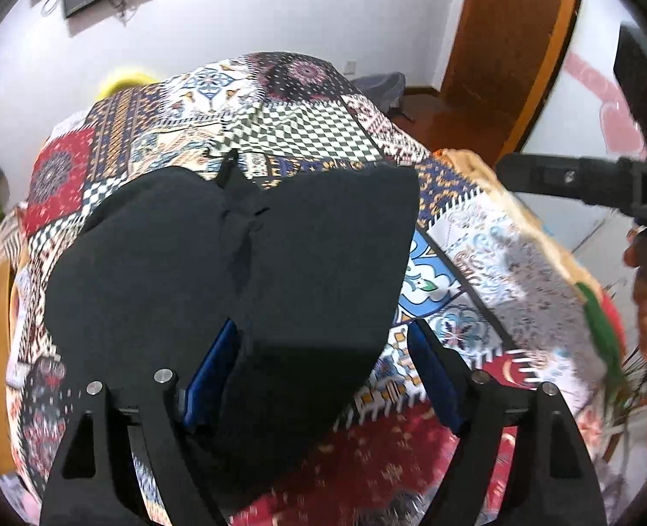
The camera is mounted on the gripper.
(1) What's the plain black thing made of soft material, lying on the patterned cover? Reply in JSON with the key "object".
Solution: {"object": "black cloth"}
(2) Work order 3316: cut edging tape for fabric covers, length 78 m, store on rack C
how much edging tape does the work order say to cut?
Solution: The work order says to cut 78 m of edging tape.
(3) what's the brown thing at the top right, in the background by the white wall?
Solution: It's a brown door.
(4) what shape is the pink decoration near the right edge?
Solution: a heart
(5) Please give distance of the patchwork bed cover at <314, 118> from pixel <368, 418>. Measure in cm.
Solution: 46.3 cm
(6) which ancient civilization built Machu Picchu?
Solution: Machu Picchu was built by the Inca.
